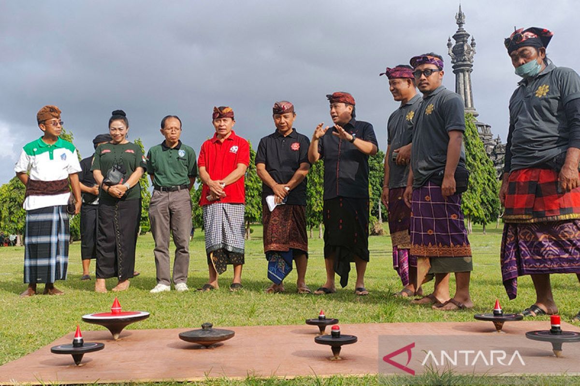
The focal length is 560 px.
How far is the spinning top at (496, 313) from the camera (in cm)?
398.0
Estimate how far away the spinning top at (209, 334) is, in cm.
349.8
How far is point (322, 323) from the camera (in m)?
3.854
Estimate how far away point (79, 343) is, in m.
3.137
